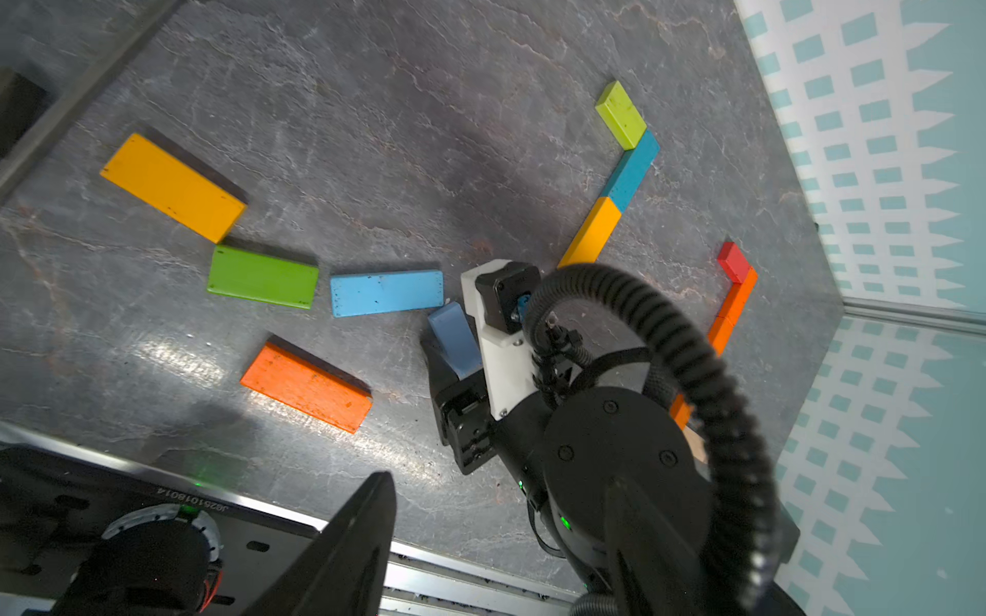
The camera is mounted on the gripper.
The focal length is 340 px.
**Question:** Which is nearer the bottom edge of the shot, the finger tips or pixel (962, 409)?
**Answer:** The finger tips are closer to the bottom edge than pixel (962, 409).

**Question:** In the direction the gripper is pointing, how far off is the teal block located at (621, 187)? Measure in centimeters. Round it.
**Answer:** The teal block located at (621, 187): 32 centimeters.

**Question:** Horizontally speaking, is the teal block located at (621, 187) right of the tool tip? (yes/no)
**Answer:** yes

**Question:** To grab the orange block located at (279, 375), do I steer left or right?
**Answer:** For the orange block located at (279, 375), it's left.

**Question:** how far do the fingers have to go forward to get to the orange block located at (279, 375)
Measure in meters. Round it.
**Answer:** It's 0.14 meters.

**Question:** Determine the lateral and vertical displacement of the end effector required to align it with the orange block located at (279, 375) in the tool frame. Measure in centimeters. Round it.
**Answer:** Shift 16 centimeters left and 7 centimeters down.

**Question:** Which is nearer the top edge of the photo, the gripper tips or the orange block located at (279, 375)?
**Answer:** The orange block located at (279, 375) is nearer the top of the photo than the gripper tips.

